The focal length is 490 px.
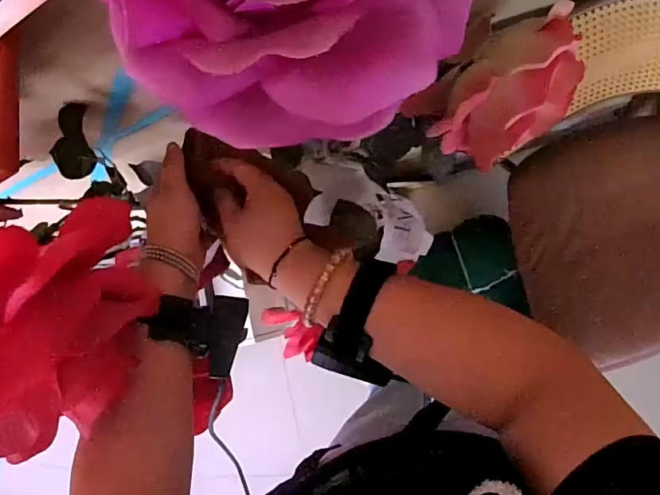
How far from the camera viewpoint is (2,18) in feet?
0.846

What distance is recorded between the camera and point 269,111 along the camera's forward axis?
24.2 centimetres

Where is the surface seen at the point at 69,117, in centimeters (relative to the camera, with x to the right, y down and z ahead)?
(-30.5, -15.4, 50.8)

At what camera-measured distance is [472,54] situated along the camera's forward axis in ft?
1.432

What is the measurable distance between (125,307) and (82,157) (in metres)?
0.328

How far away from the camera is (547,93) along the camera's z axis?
0.369m

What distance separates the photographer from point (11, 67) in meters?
0.280

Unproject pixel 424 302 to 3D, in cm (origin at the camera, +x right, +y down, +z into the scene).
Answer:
(6.4, 3.7, 32.6)

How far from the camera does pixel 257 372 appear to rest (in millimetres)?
1444

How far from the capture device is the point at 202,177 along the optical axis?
430mm

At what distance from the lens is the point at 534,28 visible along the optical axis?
40.2cm

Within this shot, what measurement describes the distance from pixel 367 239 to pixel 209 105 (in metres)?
0.343

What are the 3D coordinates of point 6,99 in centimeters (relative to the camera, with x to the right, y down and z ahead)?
(-22.4, -10.3, 27.7)

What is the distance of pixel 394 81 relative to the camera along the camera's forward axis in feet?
0.728
